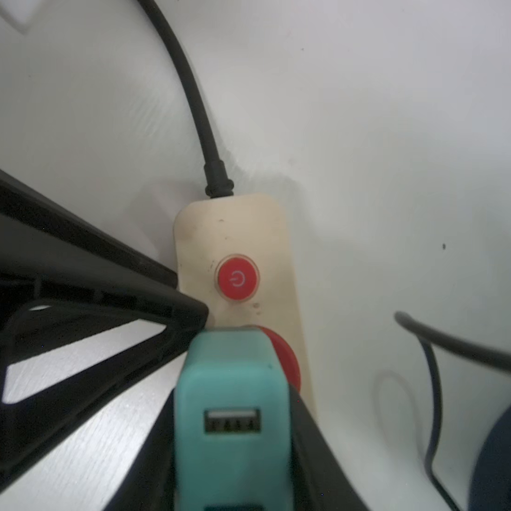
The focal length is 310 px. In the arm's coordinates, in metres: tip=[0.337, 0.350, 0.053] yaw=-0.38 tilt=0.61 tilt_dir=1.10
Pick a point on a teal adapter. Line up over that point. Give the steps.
Teal adapter: pixel (230, 382)
Going straight down, the gripper lands at: (232, 405)
Error right in the picture: about -0.002 m
Error up in the picture: about 0.014 m
Picture right, in the arm's axes = (cos(yaw), sin(yaw)) = (cos(-0.38), sin(-0.38)) = (0.929, -0.371)
Picture up, in the arm's axes = (-sin(yaw), cos(yaw)) = (0.371, 0.929)
Move = error right * picture right + error up * picture up = -0.002 * (0.929, -0.371) + 0.014 * (0.371, 0.929) = (0.003, 0.014) m
Target = tip + move = (0.337, 0.350) + (0.003, 0.014) = (0.340, 0.364) m
Length of the move = sqrt(0.003^2 + 0.014^2) = 0.014 m
Lined up before the move (within 0.02 m)? 0.014 < 0.02, so yes
